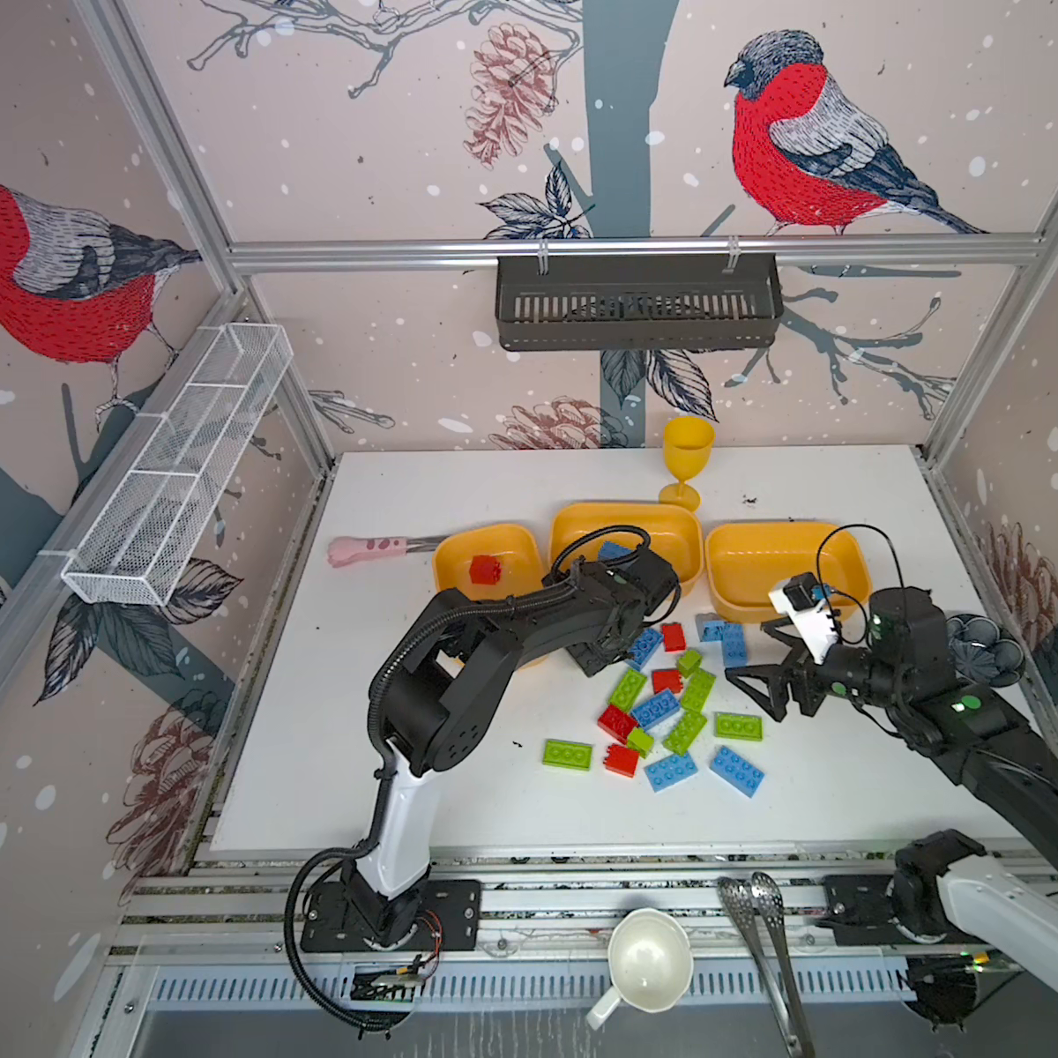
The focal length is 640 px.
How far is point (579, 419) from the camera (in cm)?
124.4
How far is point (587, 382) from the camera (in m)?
1.181
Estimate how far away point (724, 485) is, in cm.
122.0
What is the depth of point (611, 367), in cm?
116.5
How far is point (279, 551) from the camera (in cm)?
115.5
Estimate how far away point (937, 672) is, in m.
0.614
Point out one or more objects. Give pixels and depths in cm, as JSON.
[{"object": "green lego brick", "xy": [627, 691], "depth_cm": 92.6}, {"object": "green long lego brick", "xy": [680, 737], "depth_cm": 87.2}, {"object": "red lego brick", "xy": [623, 760], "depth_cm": 86.5}, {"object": "white wire mesh basket", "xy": [204, 428], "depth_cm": 85.0}, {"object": "black hanging basket", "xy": [616, 301], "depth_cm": 110.0}, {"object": "red lego brick hollow", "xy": [619, 724], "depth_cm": 88.4}]
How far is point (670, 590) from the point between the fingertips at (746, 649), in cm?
11.8
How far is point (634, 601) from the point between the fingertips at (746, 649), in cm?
16.6
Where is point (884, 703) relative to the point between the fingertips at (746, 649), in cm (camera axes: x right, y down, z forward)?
11.1, 2.7, -12.9
